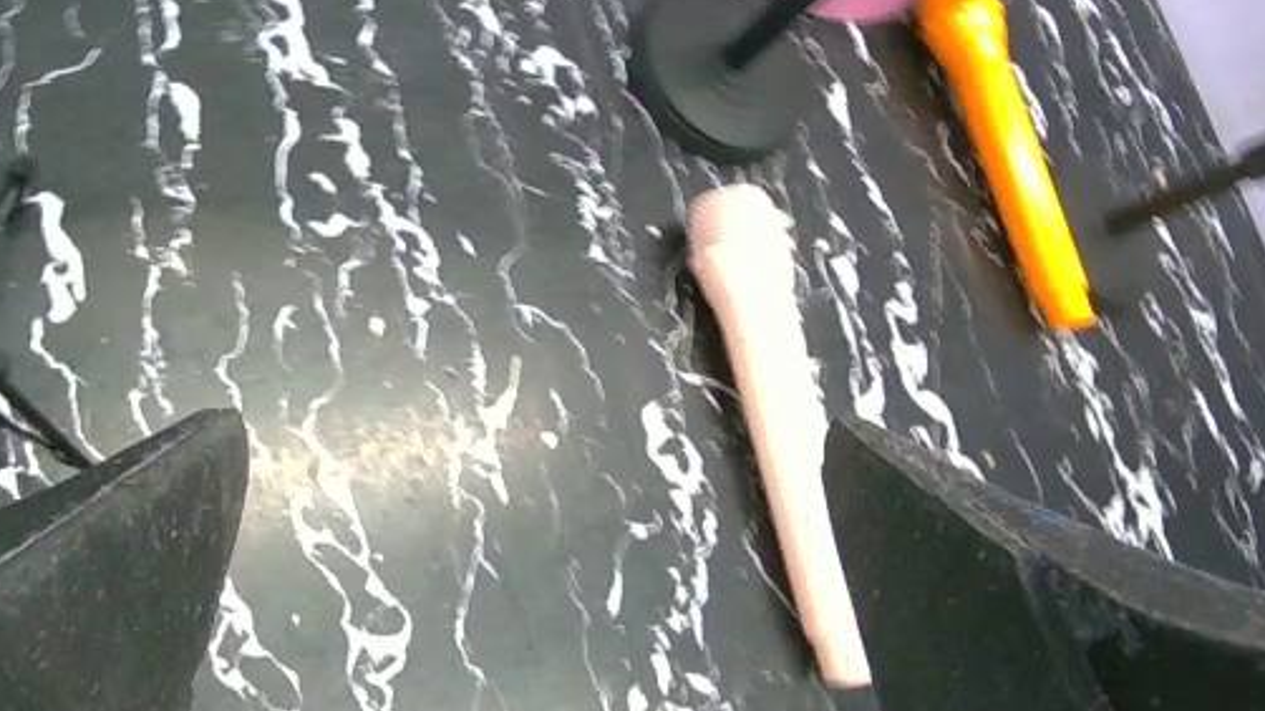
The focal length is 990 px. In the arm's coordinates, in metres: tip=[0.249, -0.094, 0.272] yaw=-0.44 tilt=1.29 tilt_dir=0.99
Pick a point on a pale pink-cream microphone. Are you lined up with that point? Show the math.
Pale pink-cream microphone: at (742, 250)
Going straight down, the gripper lands at: (243, 600)
Offset right in the image: about 0.203 m
Offset up in the image: about 0.164 m
Image right, in the arm's axes = (cos(yaw), sin(yaw)) = (cos(-0.44), sin(-0.44)) = (0.905, -0.426)
Image up, in the arm's axes = (-sin(yaw), cos(yaw)) = (0.426, 0.905)
Move = offset right * image right + offset up * image up = 0.203 * (0.905, -0.426) + 0.164 * (0.426, 0.905) = (0.254, 0.062) m
Goal = tip + move = (0.249, -0.094) + (0.254, 0.062) = (0.503, -0.032) m
Length of the move = sqrt(0.254^2 + 0.062^2) = 0.261 m
Lined up (within 0.02 m)? 0.261 >= 0.02, so no
